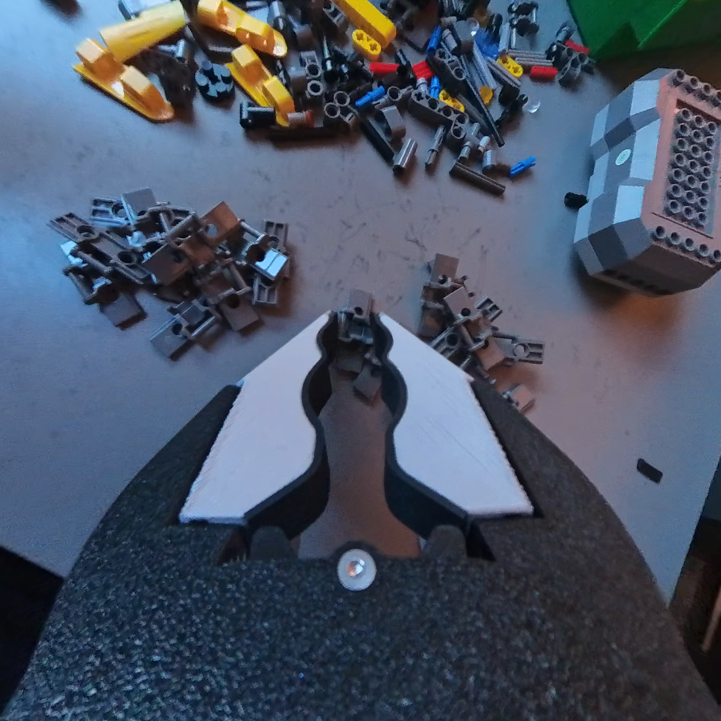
Q1. What's the range from the camera to the surface at (x=491, y=84)? Round it. Say it as you would aloud.
A1. Eighteen centimetres

Q2. The surface at (x=46, y=518) is how far from the camera? Round it. Say it as you would aloud.
A2. Thirteen centimetres

Q3. Taking depth into account, what's the distance between the surface at (x=46, y=518) and the large grey studded block at (x=661, y=182)? Round it. Say it as you would aloud.
A3. Twenty-nine centimetres

Q4. Which one is less deep in the scene, the large grey studded block at (x=661, y=182) or the surface at (x=391, y=338)?
A4. The surface at (x=391, y=338)

Q5. How far away does the surface at (x=524, y=108) sit from the point where this was shot? Round it. Say it as you would aloud.
A5. Nineteen centimetres

Q6. the surface at (x=125, y=436) further than 7.2 centimetres from cam
(yes/no)
A6. Yes

Q7. For this image, is the surface at (x=70, y=390) less than 9 centimetres away from the camera? (yes/no)
A7. No

